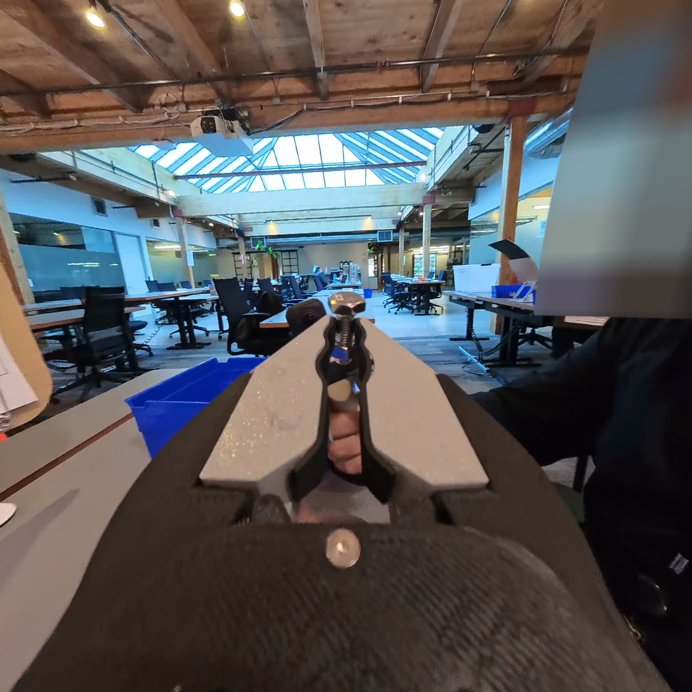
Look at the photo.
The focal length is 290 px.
Which one is closer up, pixel (35, 32) or pixel (492, 320)?
[1] pixel (492, 320)
[2] pixel (35, 32)
2
How much more distant than pixel (91, 528) is pixel (467, 102)?
[1] 10.9 feet
[2] 7.4 feet
[3] 23.7 feet
[4] 16.1 feet
1
Quick one: depth of pixel (325, 30)?
[1] 6.0 feet
[2] 9.6 feet
2
